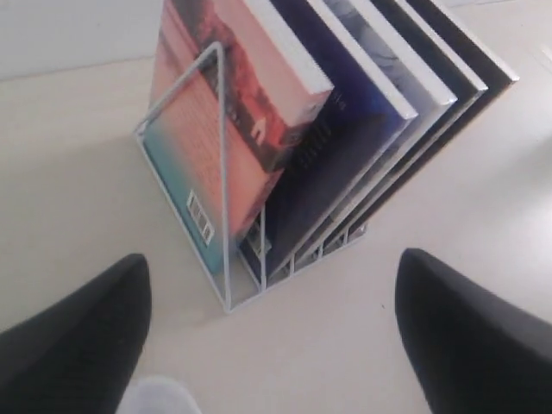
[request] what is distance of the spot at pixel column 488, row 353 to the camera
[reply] About 8 cm from the camera.
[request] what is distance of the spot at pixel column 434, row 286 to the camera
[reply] About 10 cm from the camera.
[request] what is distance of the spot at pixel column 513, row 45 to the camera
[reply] About 72 cm from the camera.
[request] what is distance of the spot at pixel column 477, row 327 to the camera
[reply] About 8 cm from the camera.
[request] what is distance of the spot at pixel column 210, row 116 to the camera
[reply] About 28 cm from the camera.
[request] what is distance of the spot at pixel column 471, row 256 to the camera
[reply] About 44 cm from the camera.
